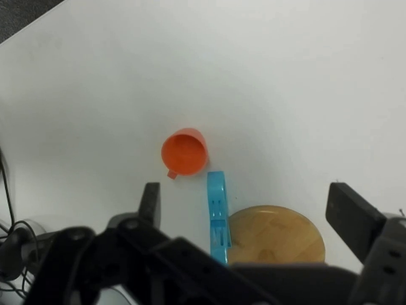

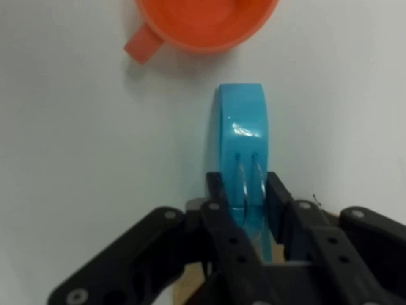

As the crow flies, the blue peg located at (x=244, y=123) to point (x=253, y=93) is 1.9 cm.
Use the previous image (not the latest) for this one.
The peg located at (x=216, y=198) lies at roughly 41.3 cm from the camera.
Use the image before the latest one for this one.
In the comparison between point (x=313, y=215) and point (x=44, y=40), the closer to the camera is point (x=44, y=40).
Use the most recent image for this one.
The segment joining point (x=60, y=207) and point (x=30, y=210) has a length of 2.1 cm.
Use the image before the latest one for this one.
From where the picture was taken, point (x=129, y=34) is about 36.9 cm away.
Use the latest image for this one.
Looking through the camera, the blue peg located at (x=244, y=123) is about 15.9 cm away.
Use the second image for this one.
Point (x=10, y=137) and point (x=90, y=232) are 8.2 cm apart.
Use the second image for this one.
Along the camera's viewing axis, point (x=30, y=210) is 20.3 cm out.
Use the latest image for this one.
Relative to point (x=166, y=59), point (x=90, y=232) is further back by 4.8 cm.
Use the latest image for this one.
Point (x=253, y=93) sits 16.7 cm from the camera.
